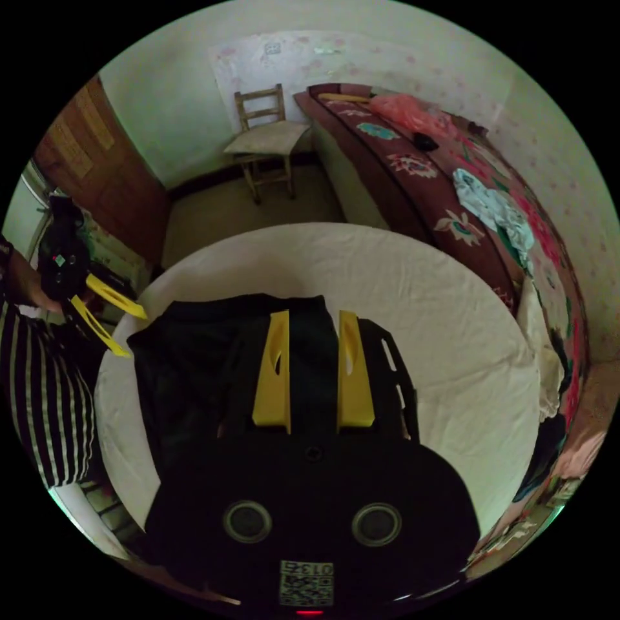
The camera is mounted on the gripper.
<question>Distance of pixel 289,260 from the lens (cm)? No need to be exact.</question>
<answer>24 centimetres from the camera.</answer>
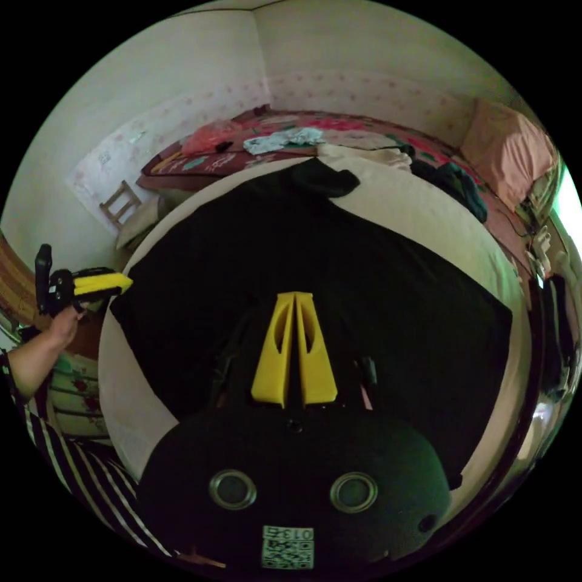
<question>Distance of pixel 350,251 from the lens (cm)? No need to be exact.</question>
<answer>25 centimetres from the camera.</answer>
